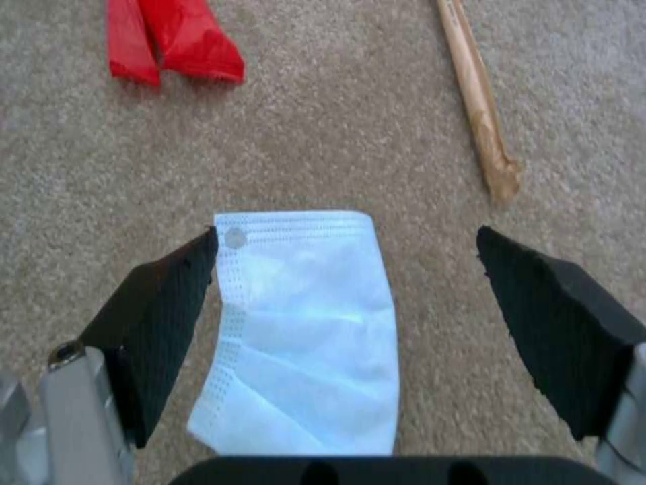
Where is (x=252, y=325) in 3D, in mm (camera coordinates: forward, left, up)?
(146, 32, -29)

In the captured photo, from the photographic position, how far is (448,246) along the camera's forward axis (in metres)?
0.219

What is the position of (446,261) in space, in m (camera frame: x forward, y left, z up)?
(0.216, -0.081, -0.011)

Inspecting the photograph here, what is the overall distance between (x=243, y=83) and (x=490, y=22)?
217mm

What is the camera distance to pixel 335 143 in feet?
0.779

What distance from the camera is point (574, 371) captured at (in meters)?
0.082

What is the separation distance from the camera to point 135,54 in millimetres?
228

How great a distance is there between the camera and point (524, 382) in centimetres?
19.3

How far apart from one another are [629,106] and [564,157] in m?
0.071

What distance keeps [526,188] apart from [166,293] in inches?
9.44

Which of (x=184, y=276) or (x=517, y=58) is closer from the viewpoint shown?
(x=184, y=276)

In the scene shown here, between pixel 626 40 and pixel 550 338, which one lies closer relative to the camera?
pixel 550 338

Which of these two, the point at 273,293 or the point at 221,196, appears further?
the point at 221,196

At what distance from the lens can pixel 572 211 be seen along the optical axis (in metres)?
0.229

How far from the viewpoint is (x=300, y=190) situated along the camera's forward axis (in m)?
0.222

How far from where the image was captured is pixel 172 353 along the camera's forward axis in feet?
0.302

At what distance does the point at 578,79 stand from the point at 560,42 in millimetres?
32
